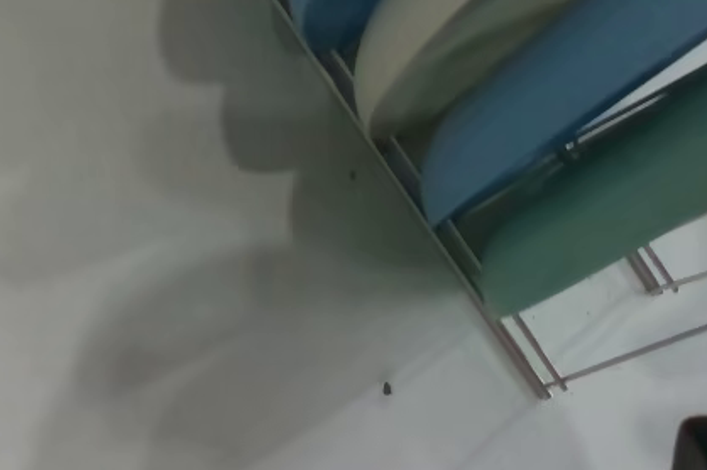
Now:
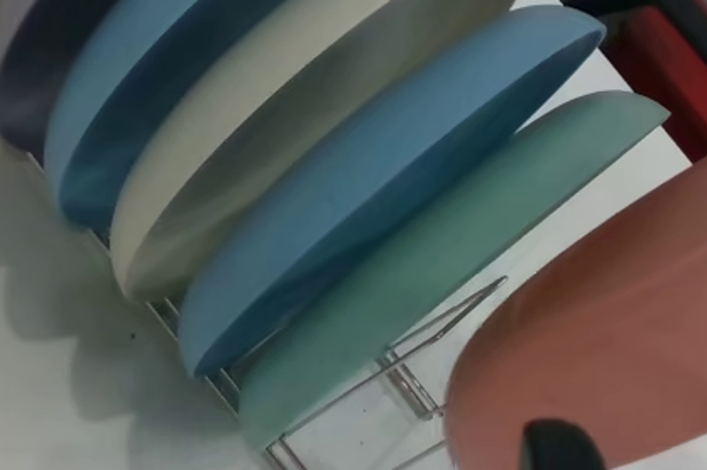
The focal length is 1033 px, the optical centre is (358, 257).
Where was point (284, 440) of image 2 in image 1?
[508, 305]
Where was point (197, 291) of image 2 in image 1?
[460, 128]
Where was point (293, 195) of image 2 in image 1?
[611, 11]
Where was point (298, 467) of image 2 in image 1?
[523, 336]
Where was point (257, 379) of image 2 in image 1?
[516, 236]
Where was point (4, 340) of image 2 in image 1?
[220, 170]
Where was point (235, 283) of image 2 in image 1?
[519, 119]
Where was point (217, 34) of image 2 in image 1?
out of view
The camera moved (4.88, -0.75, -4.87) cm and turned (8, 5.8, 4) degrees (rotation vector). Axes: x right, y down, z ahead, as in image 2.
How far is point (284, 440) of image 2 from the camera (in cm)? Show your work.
Same point in image 1: (508, 305)
Lens distortion: small
With the camera's turn undone = (508, 305) rotated by (-8, -5.8, -4) degrees = (412, 443)
Parallax in x = 412 − 284 = 128 px
Pixels from centre = 412 − 358 = 54 px
Depth = (focal length × move right − pixels from centre × move ahead) ÷ parallax = (1033 × 4.88 − 54 × (-4.87)) ÷ 128 = (5041.04 − (-262.98)) ÷ 128 = 5304.02 ÷ 128 = 41.4 cm
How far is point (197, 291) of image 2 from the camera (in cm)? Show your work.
Same point in image 1: (460, 128)
Lens distortion: small
With the camera's turn undone = (460, 128) rotated by (-8, -5.8, -4) degrees = (351, 270)
Parallax in x = 351 − 197 = 154 px
Pixels from centre = 351 − 358 = -7 px
Depth = (focal length × move right − pixels from centre × move ahead) ÷ parallax = (1033 × 4.88 − (-7) × (-4.87)) ÷ 154 = (5041.04 − 34.09) ÷ 154 = 5006.95 ÷ 154 = 32.5 cm
